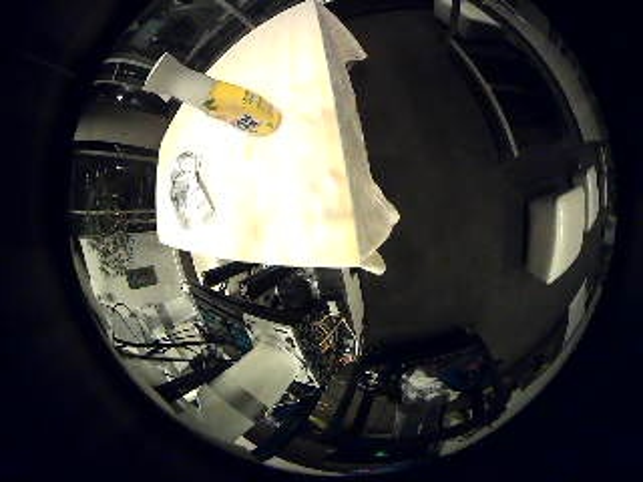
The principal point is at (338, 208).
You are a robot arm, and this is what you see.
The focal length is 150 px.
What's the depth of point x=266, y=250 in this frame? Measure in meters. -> 0.277
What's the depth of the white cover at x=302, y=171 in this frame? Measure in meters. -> 0.256
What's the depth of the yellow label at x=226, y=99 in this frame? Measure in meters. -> 0.156
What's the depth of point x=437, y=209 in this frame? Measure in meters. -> 0.767
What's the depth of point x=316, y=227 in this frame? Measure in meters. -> 0.245
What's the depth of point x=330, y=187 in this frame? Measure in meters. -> 0.239
